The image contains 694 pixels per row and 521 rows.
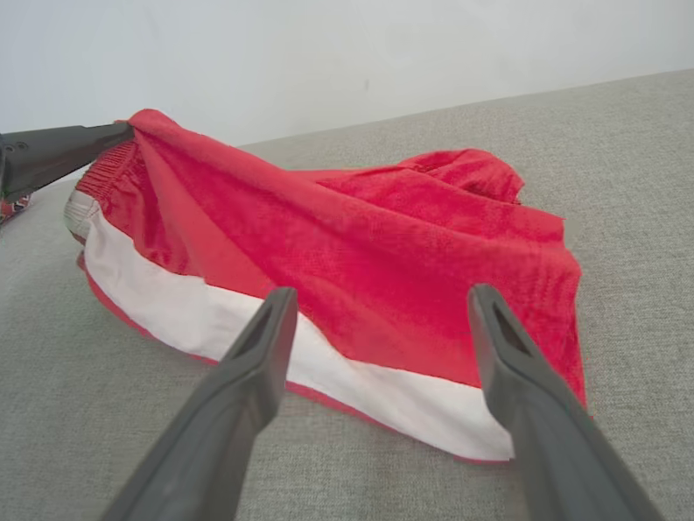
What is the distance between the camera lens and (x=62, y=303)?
0.324 m

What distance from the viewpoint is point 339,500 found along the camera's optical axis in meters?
0.172

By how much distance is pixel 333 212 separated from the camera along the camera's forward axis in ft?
0.772

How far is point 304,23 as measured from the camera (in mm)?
591

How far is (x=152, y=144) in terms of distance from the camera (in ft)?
0.974

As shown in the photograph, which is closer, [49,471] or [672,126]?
[49,471]

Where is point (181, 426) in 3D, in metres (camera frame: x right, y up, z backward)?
(-0.027, -0.028, -0.073)

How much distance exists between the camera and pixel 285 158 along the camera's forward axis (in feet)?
1.388

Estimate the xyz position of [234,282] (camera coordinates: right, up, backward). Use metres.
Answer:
(-0.062, -0.012, -0.245)

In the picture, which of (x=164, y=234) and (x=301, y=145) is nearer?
(x=164, y=234)

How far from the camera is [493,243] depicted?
209 millimetres

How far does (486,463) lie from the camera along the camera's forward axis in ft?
0.531

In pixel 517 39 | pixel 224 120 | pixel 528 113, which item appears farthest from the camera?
pixel 224 120

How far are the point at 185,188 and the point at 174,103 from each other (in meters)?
0.478

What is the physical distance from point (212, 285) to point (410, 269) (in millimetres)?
109

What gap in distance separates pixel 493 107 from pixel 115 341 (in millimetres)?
369

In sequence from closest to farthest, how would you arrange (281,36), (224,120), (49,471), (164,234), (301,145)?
(49,471) → (164,234) → (301,145) → (281,36) → (224,120)

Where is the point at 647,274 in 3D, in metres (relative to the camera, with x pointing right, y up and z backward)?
(0.152, -0.006, -0.198)

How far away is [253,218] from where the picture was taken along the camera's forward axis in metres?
0.263

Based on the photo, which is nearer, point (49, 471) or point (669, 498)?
point (669, 498)

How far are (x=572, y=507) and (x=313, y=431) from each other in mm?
154

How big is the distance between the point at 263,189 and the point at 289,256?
0.138 ft

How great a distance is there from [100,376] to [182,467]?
22.9 cm
